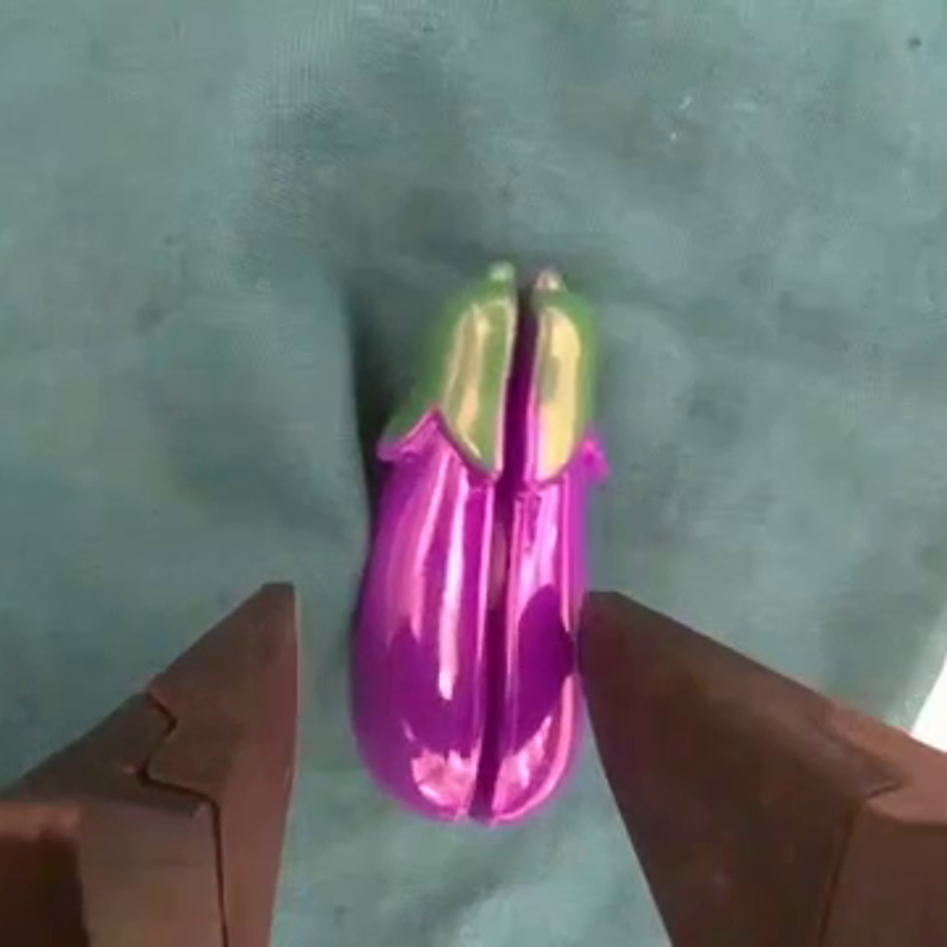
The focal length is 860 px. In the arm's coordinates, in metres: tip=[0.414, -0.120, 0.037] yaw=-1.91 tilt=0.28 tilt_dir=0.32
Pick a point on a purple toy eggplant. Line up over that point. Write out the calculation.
Purple toy eggplant: at (474, 632)
Spot straight below the gripper: (433, 619)
Offset right in the image ~ 0.006 m
Offset up in the image ~ -0.002 m
Image right, in the arm's axes = (cos(yaw), sin(yaw)) = (cos(-1.91), sin(-1.91)) = (-0.333, -0.943)
Image up, in the arm's axes = (-sin(yaw), cos(yaw)) = (0.943, -0.333)
Move = offset right * image right + offset up * image up = 0.006 * (-0.333, -0.943) + (-0.002) * (0.943, -0.333) = (-0.004, -0.005) m
Goal = tip + move = (0.414, -0.120) + (-0.004, -0.005) = (0.410, -0.125) m
Length of the move = sqrt((-0.004)**2 + (-0.005)**2) = 0.006 m
Lined up already (within 0.02 m)? 0.006 < 0.02, so yes
